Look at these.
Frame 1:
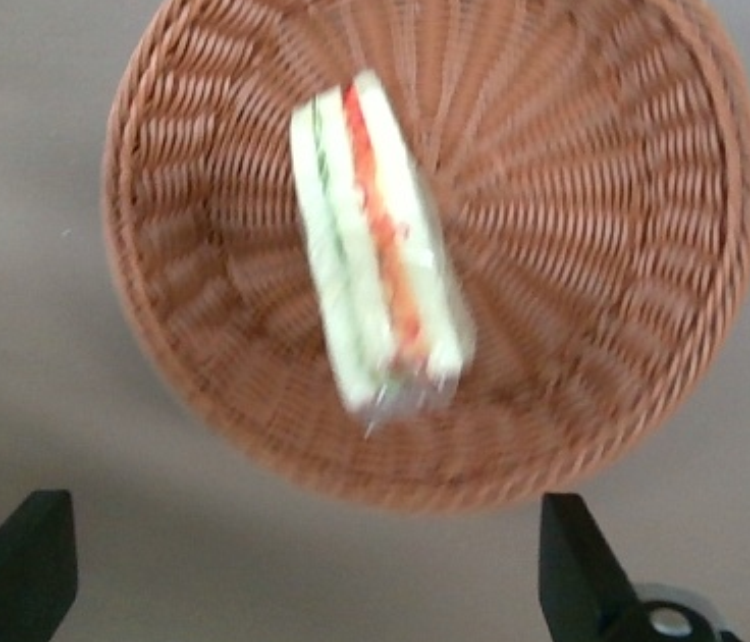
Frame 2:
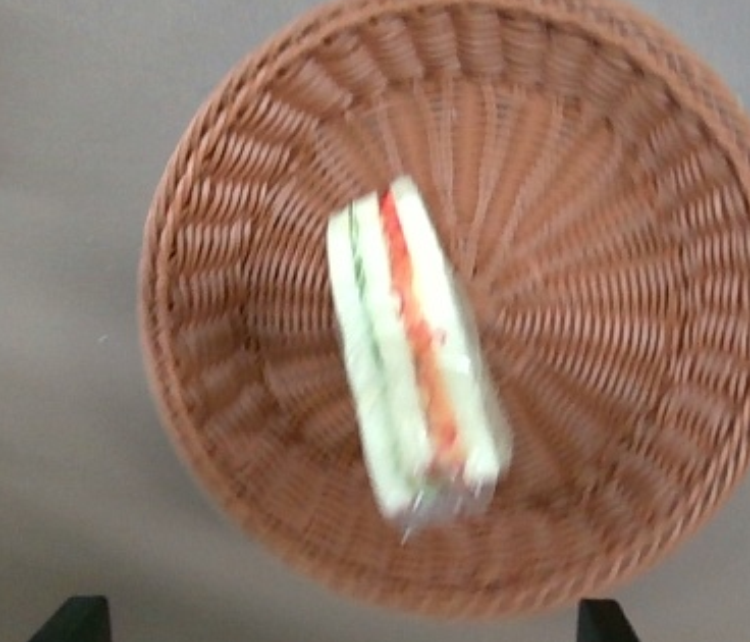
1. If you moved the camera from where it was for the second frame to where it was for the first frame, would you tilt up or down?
Down.
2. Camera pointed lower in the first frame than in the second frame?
Yes.
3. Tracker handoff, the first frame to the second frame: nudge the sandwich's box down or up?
Down.
